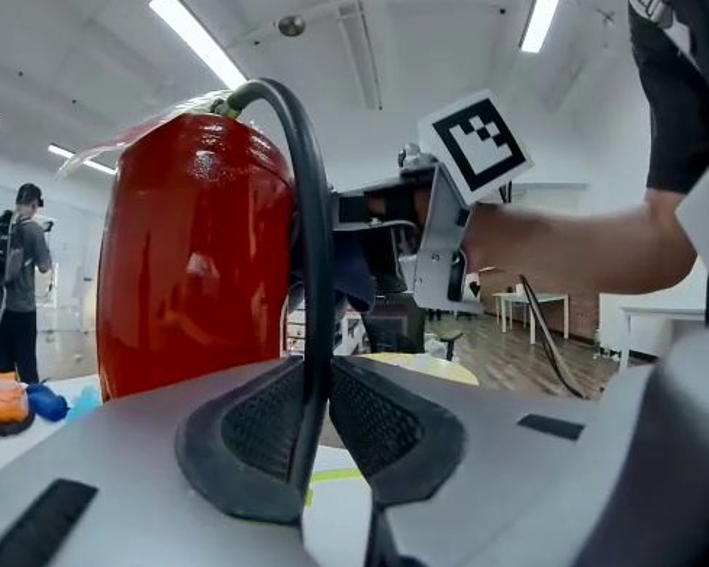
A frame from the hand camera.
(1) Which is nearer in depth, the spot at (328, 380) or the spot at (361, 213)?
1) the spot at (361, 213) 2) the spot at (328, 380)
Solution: 2
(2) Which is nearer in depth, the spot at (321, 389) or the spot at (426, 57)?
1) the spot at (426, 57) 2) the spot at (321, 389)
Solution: 2
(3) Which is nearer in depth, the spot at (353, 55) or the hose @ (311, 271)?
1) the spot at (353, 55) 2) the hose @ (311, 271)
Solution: 2
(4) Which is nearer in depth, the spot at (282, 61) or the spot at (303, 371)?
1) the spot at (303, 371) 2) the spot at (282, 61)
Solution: 1
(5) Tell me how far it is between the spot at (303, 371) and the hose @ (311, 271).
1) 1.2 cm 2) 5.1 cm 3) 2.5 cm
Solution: 2
